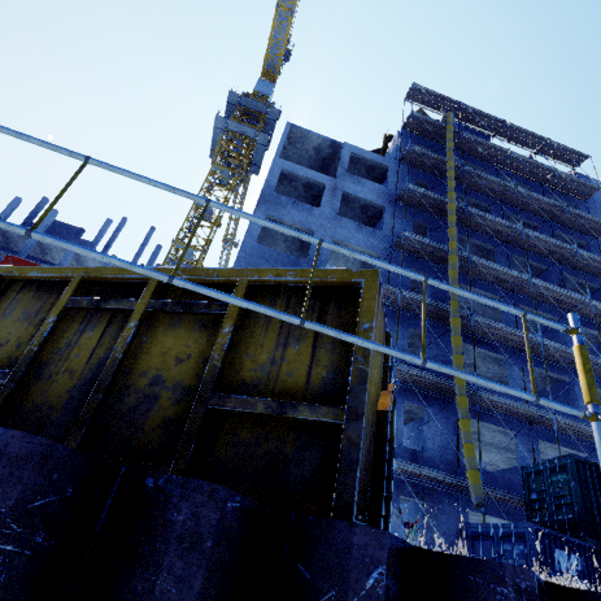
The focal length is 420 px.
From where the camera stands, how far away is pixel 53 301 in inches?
142

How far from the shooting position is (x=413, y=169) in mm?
28662

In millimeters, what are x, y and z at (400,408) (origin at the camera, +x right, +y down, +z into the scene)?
(4584, 4883, 19401)

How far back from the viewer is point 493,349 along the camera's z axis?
22.7 m

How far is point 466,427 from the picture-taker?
16493 millimetres

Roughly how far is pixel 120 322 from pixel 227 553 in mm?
2483

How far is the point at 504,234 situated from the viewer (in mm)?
26730

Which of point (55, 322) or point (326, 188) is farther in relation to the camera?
point (326, 188)

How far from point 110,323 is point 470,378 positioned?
2.65m

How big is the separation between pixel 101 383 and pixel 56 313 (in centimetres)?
94

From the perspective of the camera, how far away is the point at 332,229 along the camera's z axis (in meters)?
23.7

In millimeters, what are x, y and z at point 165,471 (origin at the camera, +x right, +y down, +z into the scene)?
(-776, 976, 2449)

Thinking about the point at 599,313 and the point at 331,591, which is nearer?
the point at 331,591

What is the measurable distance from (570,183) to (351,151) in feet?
58.7

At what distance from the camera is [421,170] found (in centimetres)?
2853

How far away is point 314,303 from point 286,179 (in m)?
24.6

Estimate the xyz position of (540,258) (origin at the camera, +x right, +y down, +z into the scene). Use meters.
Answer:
(16.10, -2.86, 27.77)

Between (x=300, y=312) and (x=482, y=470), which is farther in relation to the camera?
(x=482, y=470)

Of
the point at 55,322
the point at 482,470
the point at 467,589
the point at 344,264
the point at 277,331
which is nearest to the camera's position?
the point at 467,589

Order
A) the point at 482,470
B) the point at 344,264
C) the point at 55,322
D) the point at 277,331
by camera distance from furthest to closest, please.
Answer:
the point at 344,264, the point at 482,470, the point at 55,322, the point at 277,331

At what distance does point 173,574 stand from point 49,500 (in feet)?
1.25

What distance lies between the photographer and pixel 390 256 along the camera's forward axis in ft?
77.4

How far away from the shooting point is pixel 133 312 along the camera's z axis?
323cm
